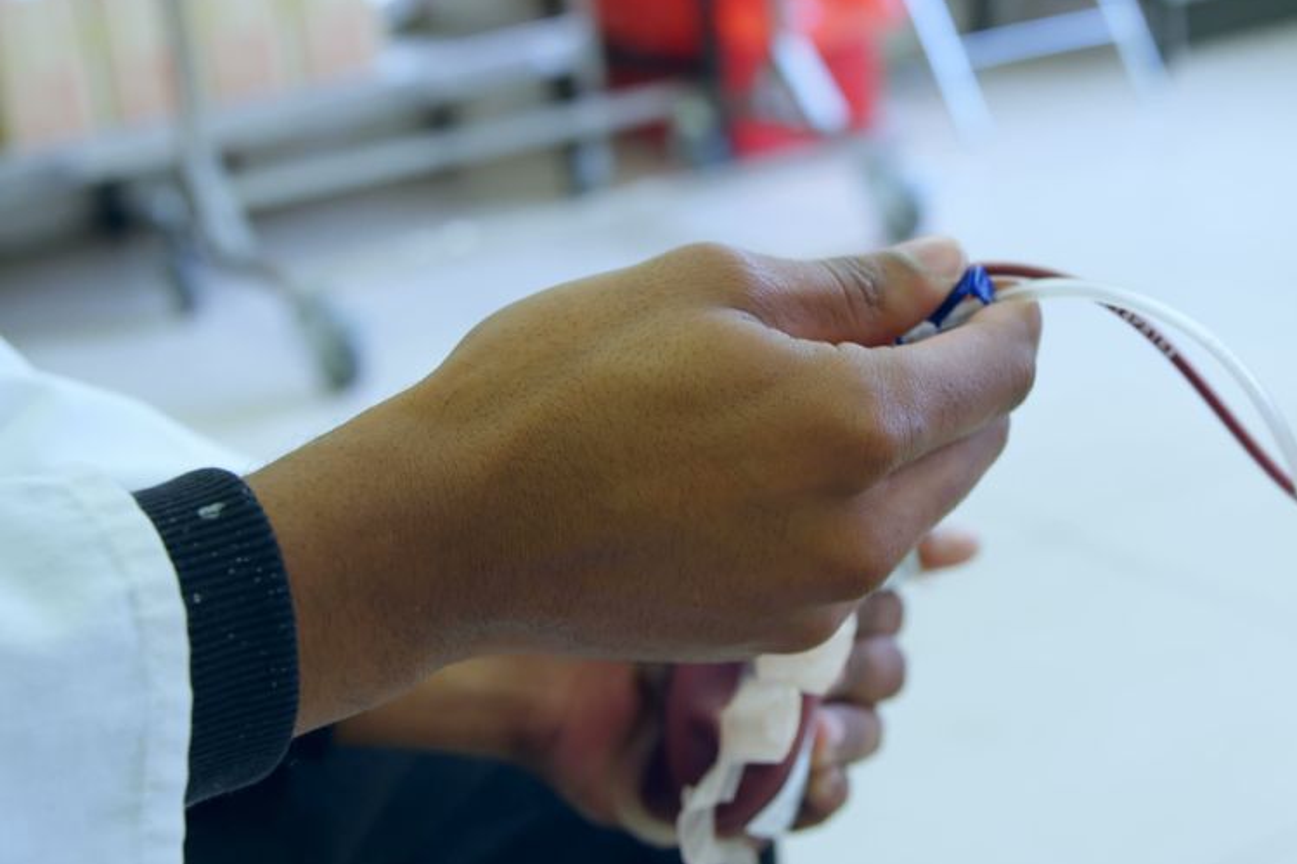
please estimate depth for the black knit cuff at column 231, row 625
about 70.0 centimetres
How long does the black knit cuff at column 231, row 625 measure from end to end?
about 7.0 centimetres
